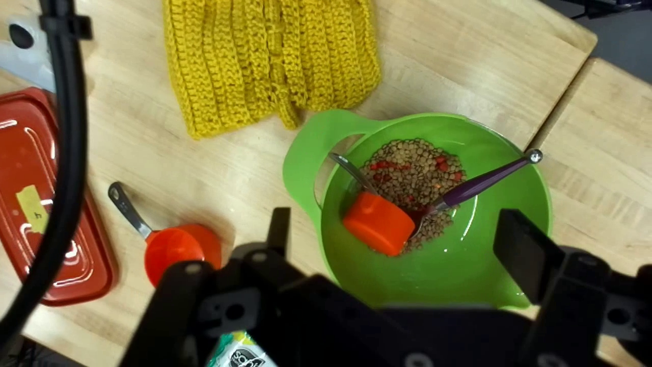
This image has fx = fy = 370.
Prompt: Could you check if the lid at (23, 158) is closer to the camera than 0.18 meters? Write 1 for yes and 0 for no.
Response: 0

Prompt: Could you check if the purple-handled spoon at (474, 185) is closer to the camera than 0.1 meters? Write 1 for yes and 0 for no.
Response: 0

Prompt: Could you check if the point at (199, 20) is closer to the camera than 0.51 meters? Write 1 for yes and 0 for no.
Response: 1

Prompt: Could you check if the orange-red cup at (379, 224) is closer to the camera than 0.1 meters? Write 1 for yes and 0 for no.
Response: 0

Prompt: Could you check if the point at (200, 79) is closer to the camera than 0.2 meters? Write 1 for yes and 0 for no.
Response: 0

